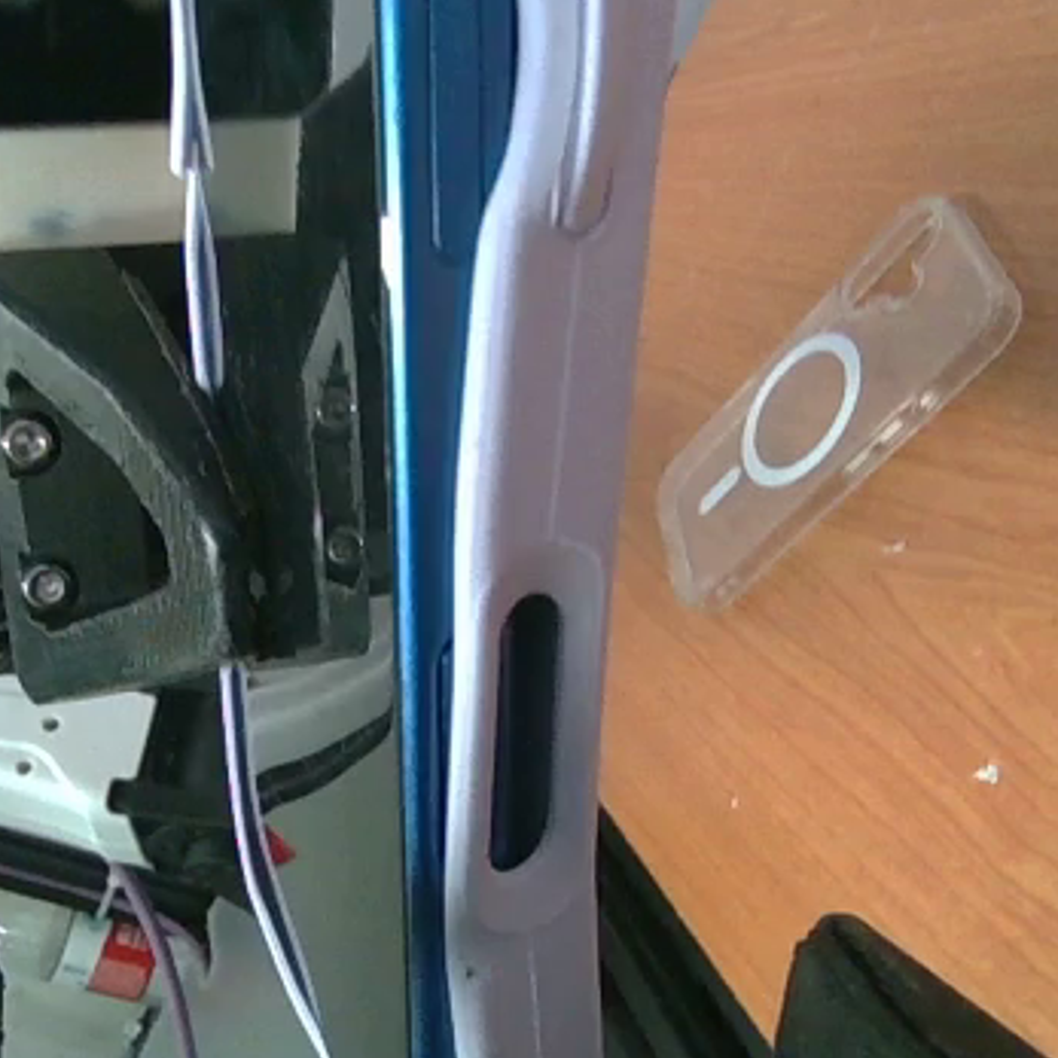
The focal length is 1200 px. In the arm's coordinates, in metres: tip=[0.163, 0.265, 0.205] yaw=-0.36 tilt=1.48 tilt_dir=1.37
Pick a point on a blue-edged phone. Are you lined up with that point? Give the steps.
Blue-edged phone: at (428, 516)
Spot straight below the gripper: right of the picture
Error right in the picture ≈ 0.036 m (as if seen from straight overhead; perspective puts the point's pixel left of the landing spot)
Error up in the picture ≈ 0.003 m
Picture right, in the arm's axes = (cos(yaw), sin(yaw)) = (cos(-0.36), sin(-0.36)) = (0.936, -0.352)
Picture up, in the arm's axes = (-sin(yaw), cos(yaw)) = (0.352, 0.936)
Move = error right × picture right + error up × picture up = 0.036 × (0.936, -0.352) + 0.003 × (0.352, 0.936) = (0.035, -0.010) m
Goal = tip + move = (0.163, 0.265) + (0.035, -0.010) = (0.198, 0.255) m
Distance to move = √(0.035² + (-0.010)²) = 0.036 m
Lined up (within 0.02 m)? 0.036 ≥ 0.02, so no
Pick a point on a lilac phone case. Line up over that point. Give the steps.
Lilac phone case: at (580, 364)
Spot straight below the gripper: right of the picture
Error right in the picture ≈ 0.049 m (as if seen from straight overhead; perspective puts the point's pixel left of the landing spot)
Error up in the picture ≈ 0.006 m
Picture right, in the arm's axes = (cos(yaw), sin(yaw)) = (cos(-0.36), sin(-0.36)) = (0.936, -0.352)
Picture up, in the arm's axes = (-sin(yaw), cos(yaw)) = (0.352, 0.936)
Move = error right × picture right + error up × picture up = 0.049 × (0.936, -0.352) + 0.006 × (0.352, 0.936) = (0.048, -0.012) m
Goal = tip + move = (0.163, 0.265) + (0.048, -0.012) = (0.211, 0.253) m
Distance to move = √(0.048² + (-0.012)²) = 0.049 m
Lined up already (within 0.02 m)? 0.049 ≥ 0.02, so no
